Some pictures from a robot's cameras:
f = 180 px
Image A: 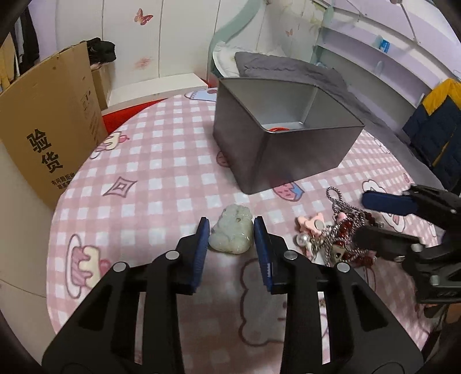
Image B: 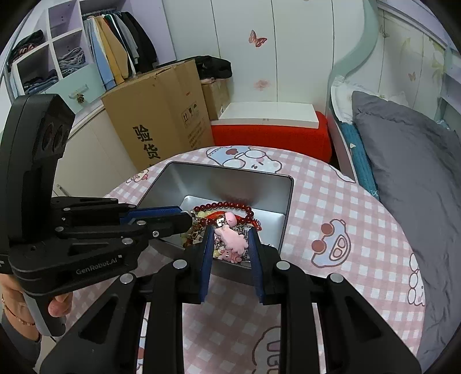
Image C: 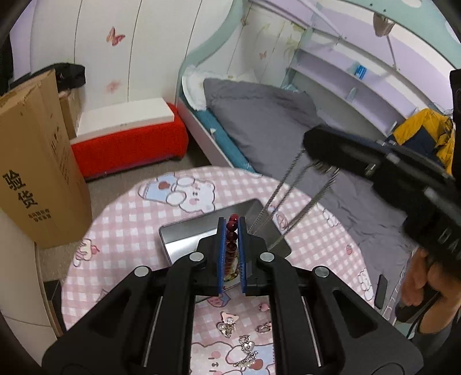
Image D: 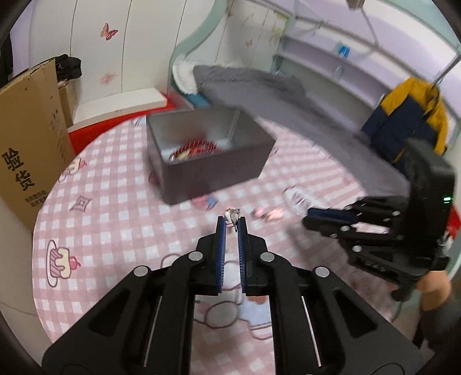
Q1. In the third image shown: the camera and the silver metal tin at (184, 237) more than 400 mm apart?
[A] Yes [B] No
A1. B

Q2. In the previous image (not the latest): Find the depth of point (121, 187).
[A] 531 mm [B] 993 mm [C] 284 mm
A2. B

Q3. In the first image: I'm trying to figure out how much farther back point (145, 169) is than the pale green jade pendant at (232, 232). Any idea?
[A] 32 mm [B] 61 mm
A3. A

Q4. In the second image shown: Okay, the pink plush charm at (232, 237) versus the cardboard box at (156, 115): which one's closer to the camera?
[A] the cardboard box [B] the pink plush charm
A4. B

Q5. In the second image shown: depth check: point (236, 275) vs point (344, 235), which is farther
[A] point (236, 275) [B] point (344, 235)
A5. B

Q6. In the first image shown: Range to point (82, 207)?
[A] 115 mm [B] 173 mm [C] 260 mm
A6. A

